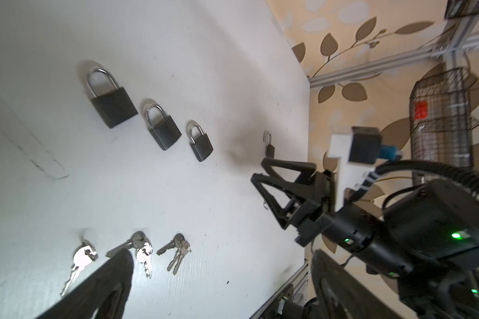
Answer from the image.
Which is more near to the fingers, the lock near (200,145) or the key near (85,256)? Reply in plain English.
Answer: Closest is the key.
Is the padlock near (113,105) inside 0.09m of the manipulator's finger tips?
Answer: nope
